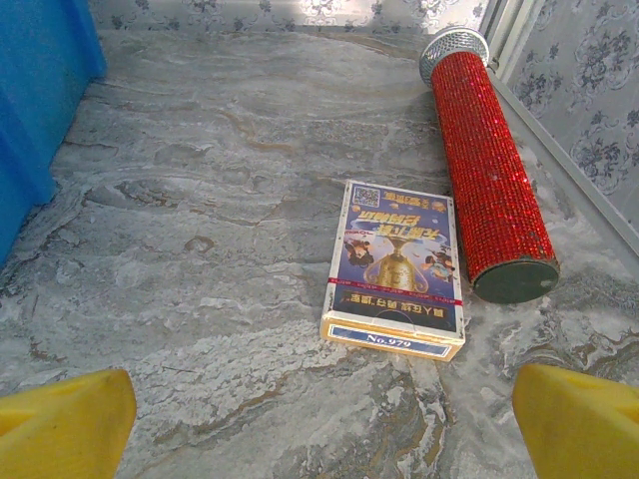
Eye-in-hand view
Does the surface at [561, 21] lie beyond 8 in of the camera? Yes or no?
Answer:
Yes
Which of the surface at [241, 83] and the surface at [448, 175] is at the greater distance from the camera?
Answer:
surface at [241, 83]
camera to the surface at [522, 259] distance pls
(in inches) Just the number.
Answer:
6.5
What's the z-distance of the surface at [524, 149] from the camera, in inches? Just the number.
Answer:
11.2
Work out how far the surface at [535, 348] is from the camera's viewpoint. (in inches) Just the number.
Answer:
7.1
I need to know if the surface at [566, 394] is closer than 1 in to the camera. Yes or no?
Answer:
No
